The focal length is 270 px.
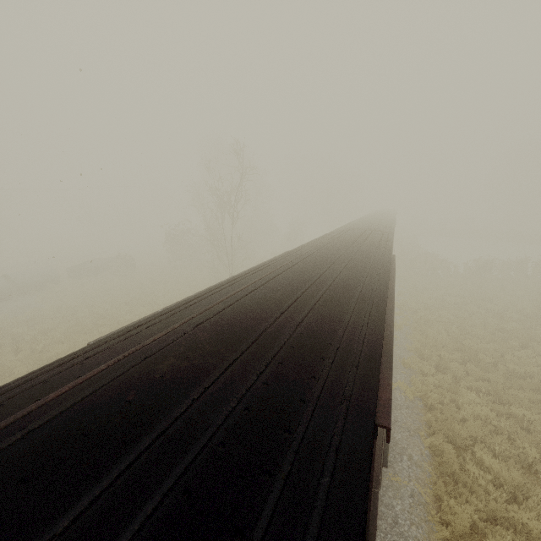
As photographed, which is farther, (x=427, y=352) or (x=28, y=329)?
(x=28, y=329)

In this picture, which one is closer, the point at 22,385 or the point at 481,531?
the point at 22,385

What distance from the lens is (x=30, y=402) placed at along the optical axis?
7.36 ft

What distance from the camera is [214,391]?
2.21 meters

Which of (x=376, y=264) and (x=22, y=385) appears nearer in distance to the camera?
(x=22, y=385)

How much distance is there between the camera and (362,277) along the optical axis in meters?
5.78

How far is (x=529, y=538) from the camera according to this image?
5.55 metres

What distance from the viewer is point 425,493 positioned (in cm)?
641

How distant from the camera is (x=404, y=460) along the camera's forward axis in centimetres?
712

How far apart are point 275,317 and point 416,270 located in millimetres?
26728

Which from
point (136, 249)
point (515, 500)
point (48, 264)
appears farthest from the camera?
point (136, 249)

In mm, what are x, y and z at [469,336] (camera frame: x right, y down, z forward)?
(10056, 3309, 13664)

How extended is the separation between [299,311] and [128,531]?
286cm

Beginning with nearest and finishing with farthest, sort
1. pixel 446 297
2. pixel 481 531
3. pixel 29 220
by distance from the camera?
pixel 481 531 < pixel 446 297 < pixel 29 220

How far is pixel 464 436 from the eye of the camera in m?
7.75

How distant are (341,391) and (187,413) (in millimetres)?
1309

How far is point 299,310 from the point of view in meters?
3.87

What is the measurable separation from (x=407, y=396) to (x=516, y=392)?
3758 millimetres

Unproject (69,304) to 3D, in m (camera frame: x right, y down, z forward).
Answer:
(-15.33, 2.61, 20.66)
